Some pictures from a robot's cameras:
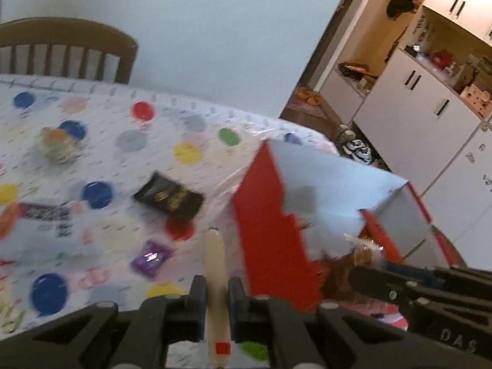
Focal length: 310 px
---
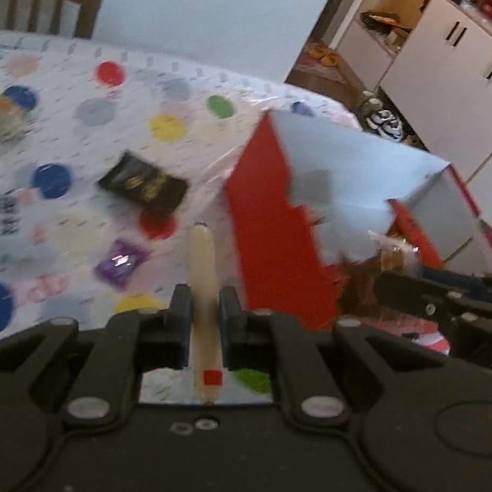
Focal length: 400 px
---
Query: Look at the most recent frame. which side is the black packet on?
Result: left
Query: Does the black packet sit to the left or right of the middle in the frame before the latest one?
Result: left
